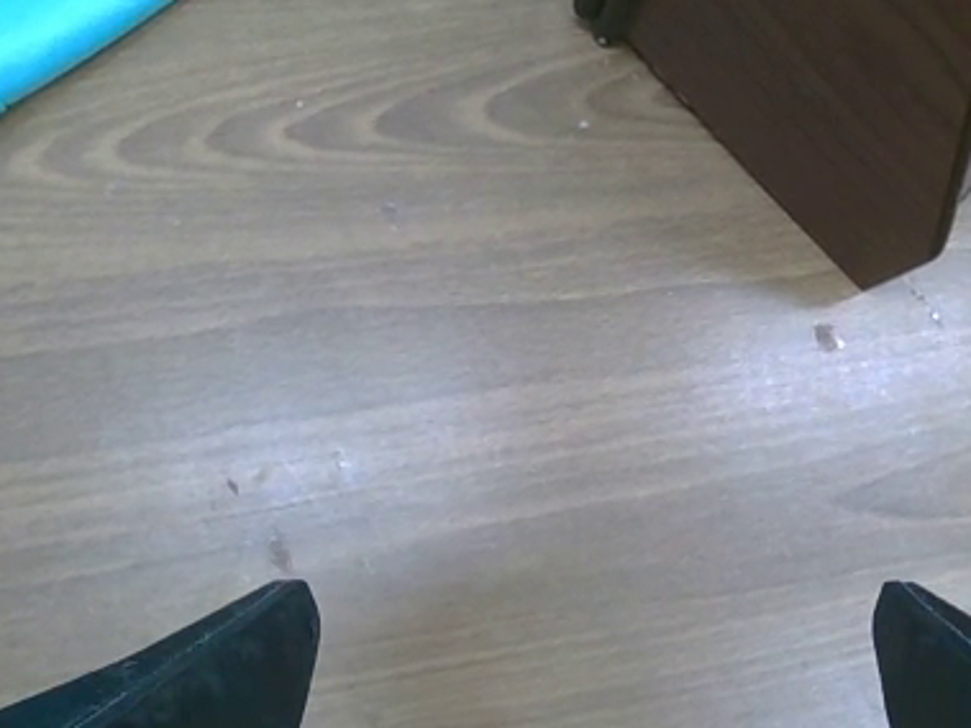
Q: Would 66 mm of travel straight ahead put the fingertips further forward than the organizer at pixel (x=864, y=57)?
A: nope
Q: How should the gripper move sideways to get away from the organizer at pixel (x=864, y=57): to the left or to the right?
A: left
